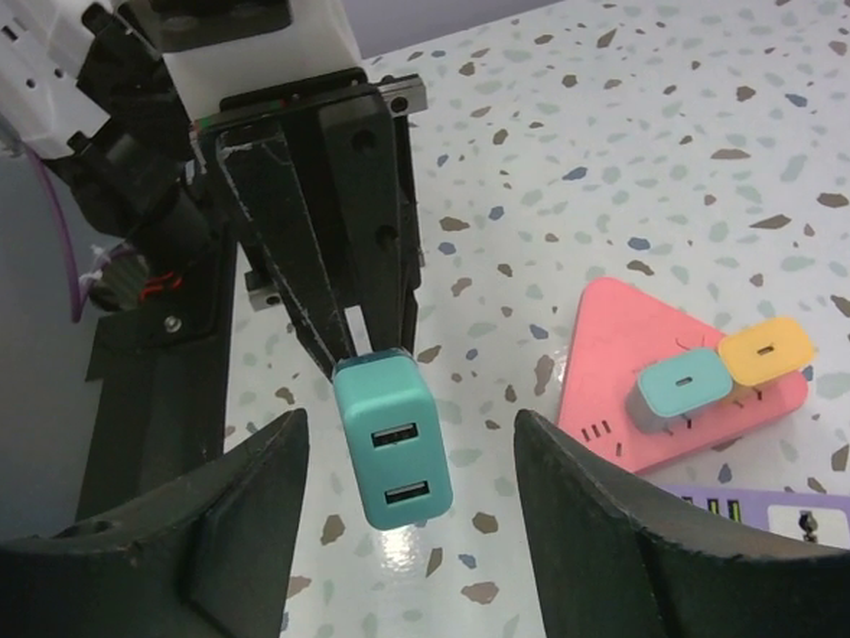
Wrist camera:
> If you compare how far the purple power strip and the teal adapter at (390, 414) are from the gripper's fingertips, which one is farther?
purple power strip
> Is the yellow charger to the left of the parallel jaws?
no
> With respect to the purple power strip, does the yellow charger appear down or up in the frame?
up
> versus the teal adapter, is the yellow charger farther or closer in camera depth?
farther
